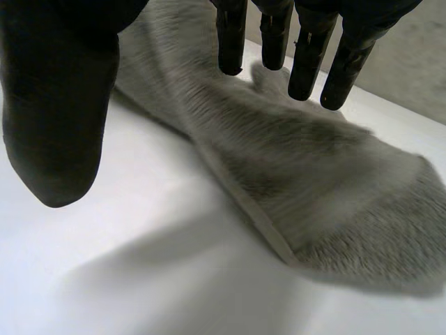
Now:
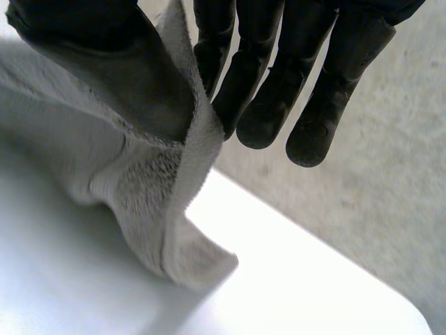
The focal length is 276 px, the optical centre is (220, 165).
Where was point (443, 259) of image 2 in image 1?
out of view
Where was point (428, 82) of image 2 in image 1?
out of view
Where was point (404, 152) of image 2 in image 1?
out of view
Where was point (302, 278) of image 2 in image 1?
out of view
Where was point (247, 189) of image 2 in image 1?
[416, 111]
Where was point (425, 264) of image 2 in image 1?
out of view
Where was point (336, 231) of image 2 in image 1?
out of view
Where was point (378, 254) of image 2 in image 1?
out of view
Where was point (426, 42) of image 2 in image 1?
out of view
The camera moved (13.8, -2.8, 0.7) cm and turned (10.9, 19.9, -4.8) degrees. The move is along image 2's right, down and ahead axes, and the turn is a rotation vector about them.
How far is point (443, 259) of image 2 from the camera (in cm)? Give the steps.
In image 1: out of view, so can't triangulate
Depth ≈ 56.6 cm
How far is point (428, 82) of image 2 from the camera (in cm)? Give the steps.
In image 1: out of view, so can't triangulate
Depth ≈ 55.3 cm
